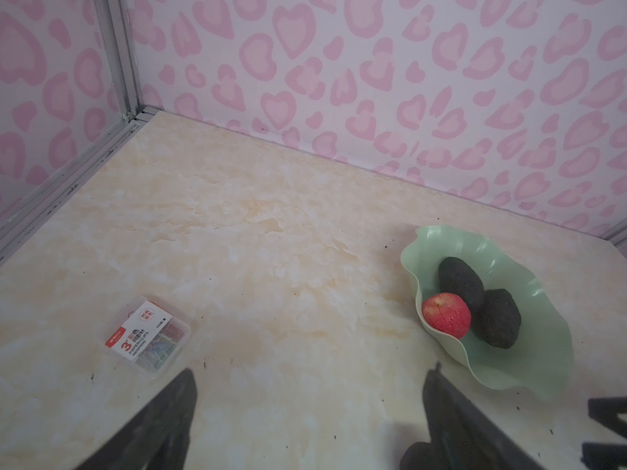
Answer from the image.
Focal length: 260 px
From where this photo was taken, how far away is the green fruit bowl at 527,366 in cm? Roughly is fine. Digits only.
32

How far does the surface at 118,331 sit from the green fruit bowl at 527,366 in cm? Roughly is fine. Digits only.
45

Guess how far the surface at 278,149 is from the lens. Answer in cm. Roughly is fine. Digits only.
54

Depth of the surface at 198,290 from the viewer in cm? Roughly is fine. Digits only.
31

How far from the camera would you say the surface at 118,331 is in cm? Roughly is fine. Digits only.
24

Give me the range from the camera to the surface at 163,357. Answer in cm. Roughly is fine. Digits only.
25

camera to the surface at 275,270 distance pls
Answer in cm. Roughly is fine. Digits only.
36

